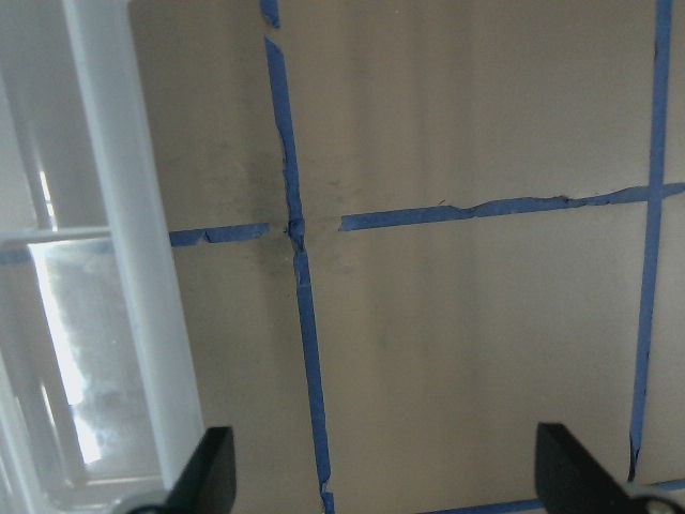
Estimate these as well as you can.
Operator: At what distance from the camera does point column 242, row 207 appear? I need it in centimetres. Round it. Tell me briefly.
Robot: 32 centimeters or so.
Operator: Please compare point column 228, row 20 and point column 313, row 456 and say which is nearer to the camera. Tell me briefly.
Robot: Going with point column 228, row 20.
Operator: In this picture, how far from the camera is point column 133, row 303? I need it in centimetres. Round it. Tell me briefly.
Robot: Approximately 33 centimeters.
